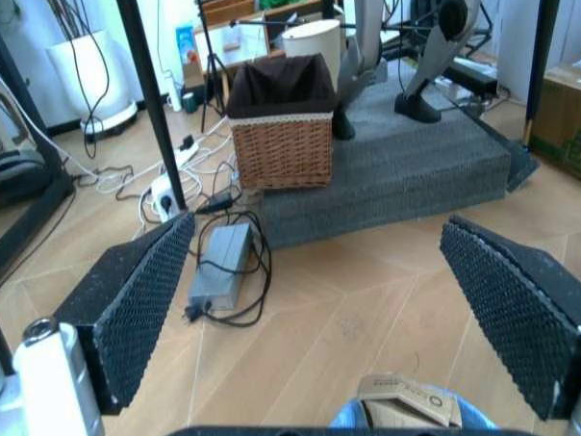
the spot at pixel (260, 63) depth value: 120.3 cm
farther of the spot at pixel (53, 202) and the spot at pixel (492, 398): the spot at pixel (53, 202)
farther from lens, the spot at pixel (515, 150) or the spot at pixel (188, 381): the spot at pixel (515, 150)
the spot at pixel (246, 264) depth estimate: 95.5 cm
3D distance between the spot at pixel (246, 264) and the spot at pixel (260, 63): 60.9 cm
